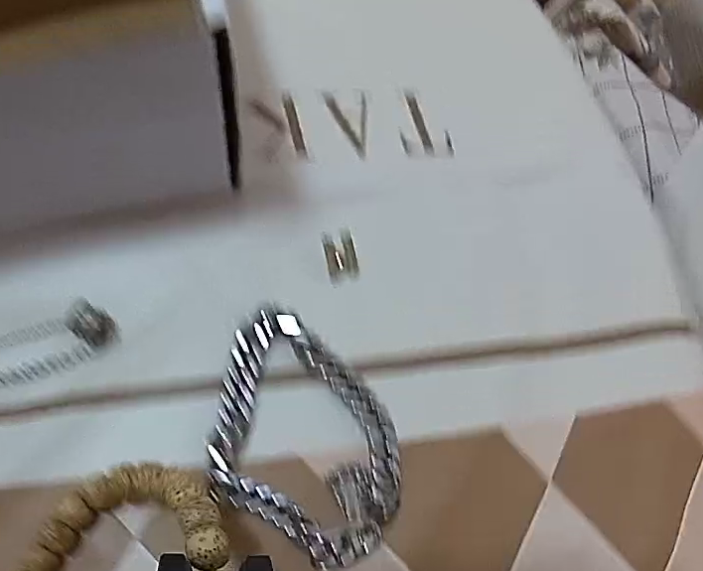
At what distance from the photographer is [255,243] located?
190mm

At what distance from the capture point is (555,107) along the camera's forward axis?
237 millimetres

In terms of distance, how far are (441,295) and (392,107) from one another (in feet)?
0.250

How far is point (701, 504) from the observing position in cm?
17.0

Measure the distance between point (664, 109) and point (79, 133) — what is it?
0.664 meters

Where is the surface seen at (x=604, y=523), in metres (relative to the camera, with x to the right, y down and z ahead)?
(0.081, 0.067, 0.167)

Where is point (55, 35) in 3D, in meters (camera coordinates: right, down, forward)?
(-0.116, -0.113, 0.223)

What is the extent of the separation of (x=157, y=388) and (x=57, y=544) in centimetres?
5.4

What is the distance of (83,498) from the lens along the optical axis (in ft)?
0.434

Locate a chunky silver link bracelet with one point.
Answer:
(308, 438)

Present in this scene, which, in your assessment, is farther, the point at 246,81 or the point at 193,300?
the point at 246,81

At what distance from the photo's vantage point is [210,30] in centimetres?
13.4

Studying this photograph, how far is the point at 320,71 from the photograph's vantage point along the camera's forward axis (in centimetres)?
22.6

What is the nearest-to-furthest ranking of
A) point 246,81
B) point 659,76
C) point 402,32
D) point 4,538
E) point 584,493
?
point 4,538, point 584,493, point 246,81, point 402,32, point 659,76

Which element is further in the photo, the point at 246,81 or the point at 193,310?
the point at 246,81

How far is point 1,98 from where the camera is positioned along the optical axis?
128 millimetres

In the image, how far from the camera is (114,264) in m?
0.181

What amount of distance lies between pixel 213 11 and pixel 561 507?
16.3 centimetres
